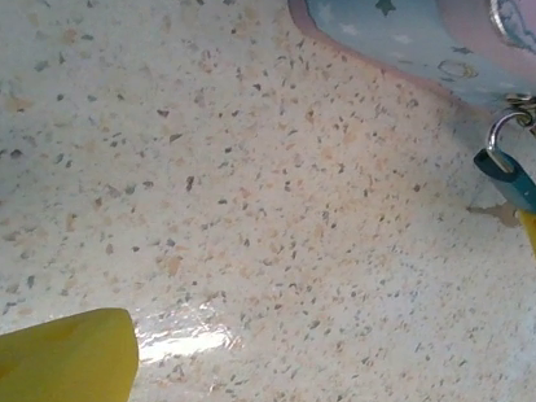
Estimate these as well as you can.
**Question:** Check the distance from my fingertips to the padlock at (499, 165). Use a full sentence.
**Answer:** Distance from the claw tips to the padlock at (499, 165) is estimated at 121 mm.

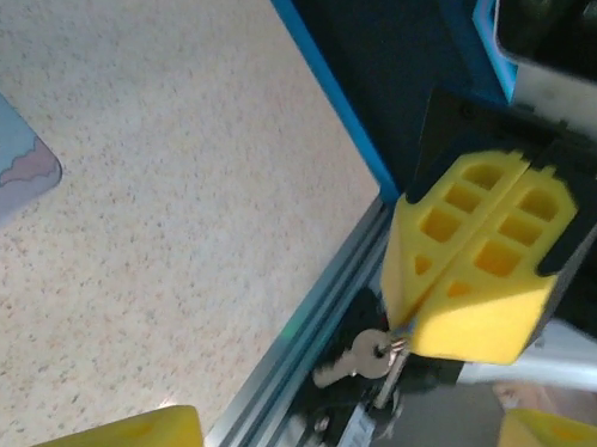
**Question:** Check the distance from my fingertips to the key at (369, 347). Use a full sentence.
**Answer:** Distance from the claw tips to the key at (369, 347) is estimated at 50 mm.

